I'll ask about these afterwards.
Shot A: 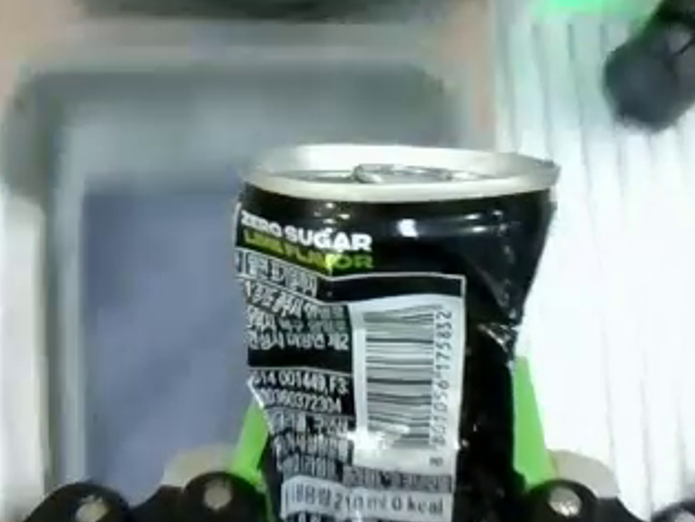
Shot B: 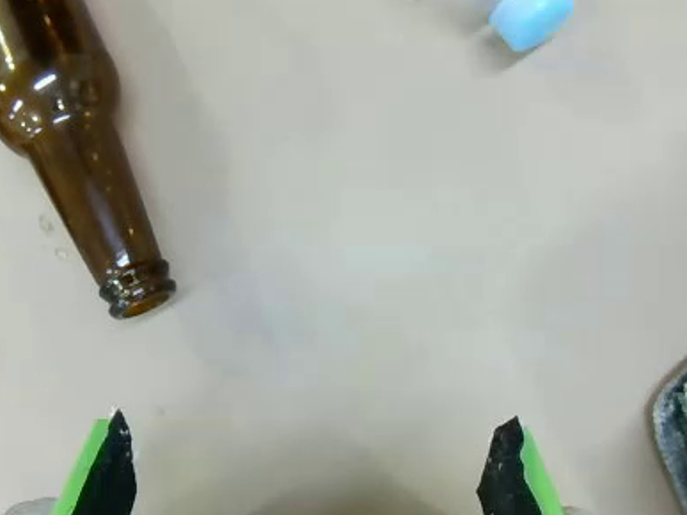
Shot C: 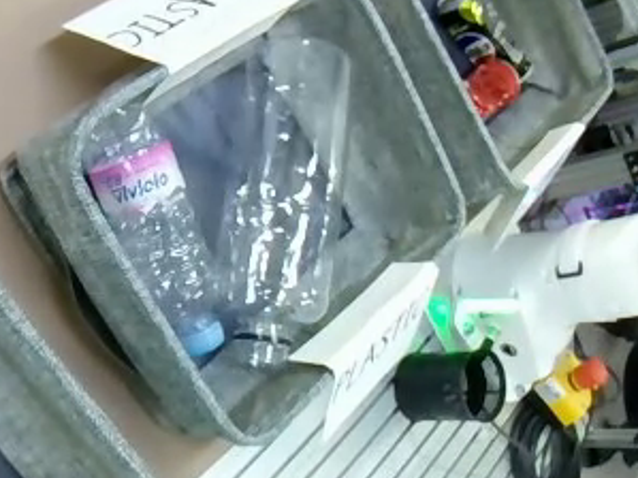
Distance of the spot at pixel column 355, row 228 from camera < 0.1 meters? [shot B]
Nope
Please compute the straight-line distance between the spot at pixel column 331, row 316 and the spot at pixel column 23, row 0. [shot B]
About 0.17 meters, straight-line.
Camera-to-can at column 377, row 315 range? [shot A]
Estimated at 0.11 meters.
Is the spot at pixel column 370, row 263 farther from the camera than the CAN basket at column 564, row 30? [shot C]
Nope
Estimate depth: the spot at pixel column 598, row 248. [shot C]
About 0.82 meters from the camera.
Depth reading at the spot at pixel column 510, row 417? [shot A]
About 0.12 meters.
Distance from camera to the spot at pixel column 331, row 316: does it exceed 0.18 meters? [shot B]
Yep
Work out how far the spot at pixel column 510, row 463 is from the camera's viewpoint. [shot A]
It's about 0.12 meters away.
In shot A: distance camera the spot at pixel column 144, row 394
The camera is 0.41 meters from the spot at pixel column 144, row 394.
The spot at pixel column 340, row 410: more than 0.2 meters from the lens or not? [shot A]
Nope
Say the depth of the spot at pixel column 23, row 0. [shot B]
I'd say 0.20 meters.
